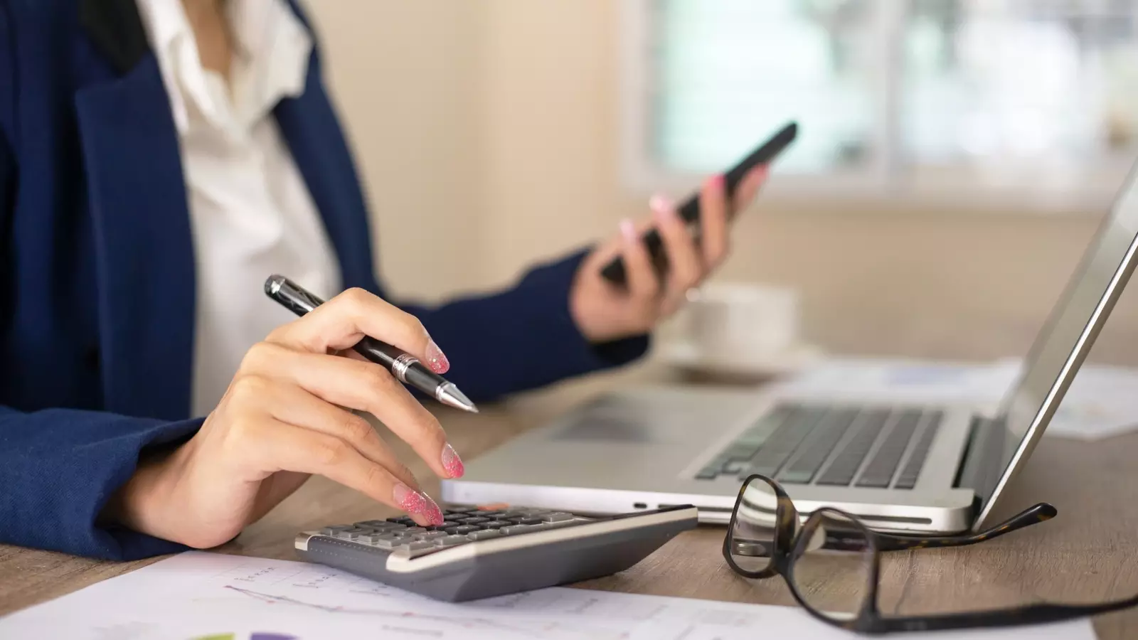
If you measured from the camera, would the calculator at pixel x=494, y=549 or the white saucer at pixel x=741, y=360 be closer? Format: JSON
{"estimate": "calculator"}
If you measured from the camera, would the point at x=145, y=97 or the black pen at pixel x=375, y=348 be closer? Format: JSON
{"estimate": "black pen at pixel x=375, y=348"}
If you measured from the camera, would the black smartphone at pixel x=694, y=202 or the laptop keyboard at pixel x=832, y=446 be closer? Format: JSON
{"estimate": "laptop keyboard"}
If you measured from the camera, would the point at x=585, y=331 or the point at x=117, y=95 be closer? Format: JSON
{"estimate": "point at x=117, y=95"}
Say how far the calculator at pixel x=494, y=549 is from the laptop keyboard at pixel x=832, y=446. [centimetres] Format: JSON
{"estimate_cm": 29.3}
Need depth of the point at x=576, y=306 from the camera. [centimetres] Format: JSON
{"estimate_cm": 118.5}
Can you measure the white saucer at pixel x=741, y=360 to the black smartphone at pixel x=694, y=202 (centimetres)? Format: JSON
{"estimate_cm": 26.2}
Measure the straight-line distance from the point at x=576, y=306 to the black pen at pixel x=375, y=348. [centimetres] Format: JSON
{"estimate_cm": 38.0}
